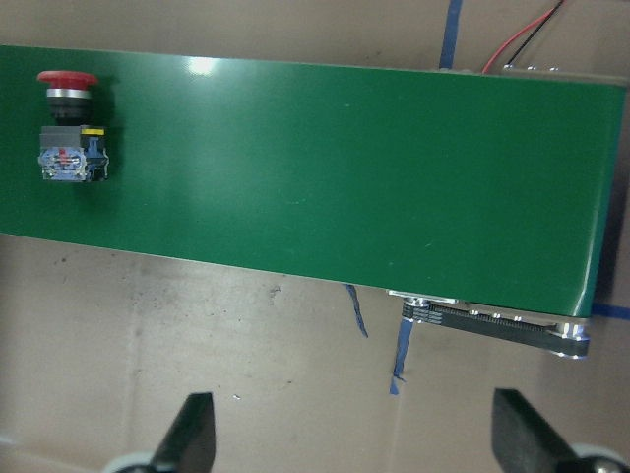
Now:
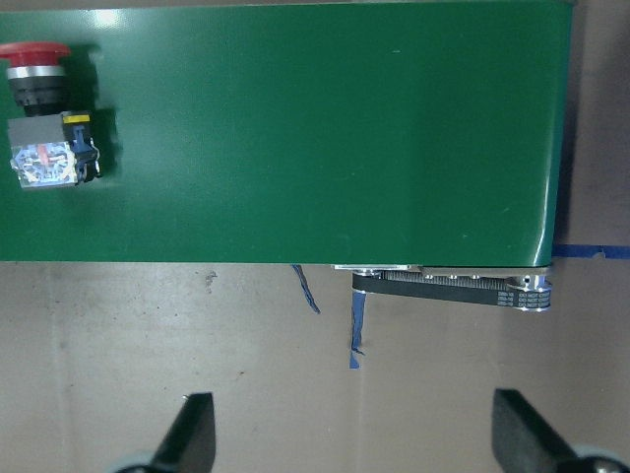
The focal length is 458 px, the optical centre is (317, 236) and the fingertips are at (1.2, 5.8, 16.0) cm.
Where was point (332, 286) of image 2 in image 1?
[383, 313]
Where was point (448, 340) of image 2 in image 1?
[486, 380]
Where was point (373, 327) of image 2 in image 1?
[416, 358]
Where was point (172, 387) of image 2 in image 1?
[225, 386]
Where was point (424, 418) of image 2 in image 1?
[455, 453]
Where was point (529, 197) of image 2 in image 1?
[575, 253]
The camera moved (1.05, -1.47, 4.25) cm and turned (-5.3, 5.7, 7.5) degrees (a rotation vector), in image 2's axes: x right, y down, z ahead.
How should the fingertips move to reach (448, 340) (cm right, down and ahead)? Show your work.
In image 1: (486, 380)
Lens distortion: small
With the camera's turn undone = (486, 380) rotated by (5.3, -5.7, -7.5) degrees = (446, 312)
Disparity in y = 312 - 340 = -28 px
Pixels from centre = 312 - 236 = 76 px
Depth = (focal length · move down - pixels from centre · move ahead) / disparity = (458 · (-1.47) - 76 · 4.25) / (-28) = (-673.26 - 323) / (-28) = -996.26 / (-28) = 35.6 cm
Right of the camera = (x - centre x) · depth / focal length = (448 - 317) · 35.6 / 458 = 10.2 cm
Down from the camera = (y - centre y) · depth / focal length = (340 - 236) · 35.6 / 458 = 8.1 cm
From the fingertips = (right, down, depth) - fingertips = (10.2, 8.1, 35.6) - (1.2, 5.8, 16.0) = (9.0, 2.3, 19.6) cm
Is that point where the fingertips would close? no
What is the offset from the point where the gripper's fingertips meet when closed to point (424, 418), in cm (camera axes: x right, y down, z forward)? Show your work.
In image 1: (455, 453)
Lens distortion: small
With the camera's turn undone = (455, 453) rotated by (5.3, -5.7, -7.5) degrees = (425, 383)
Disparity in y = 383 - 418 = -35 px
Pixels from centre = 383 - 236 = 147 px
Depth = (focal length · move down - pixels from centre · move ahead) / disparity = (458 · (-1.47) - 147 · 4.25) / (-35) = (-673.26 - 624.75) / (-35) = -1298.01 / (-35) = 37.1 cm
Right of the camera = (x - centre x) · depth / focal length = (424 - 317) · 37.1 / 458 = 8.7 cm
Down from the camera = (y - centre y) · depth / focal length = (418 - 236) · 37.1 / 458 = 14.7 cm
From the fingertips = (right, down, depth) - fingertips = (8.7, 14.7, 37.1) - (1.2, 5.8, 16.0) = (7.5, 8.9, 21.1) cm
Is that point where the fingertips would close? no
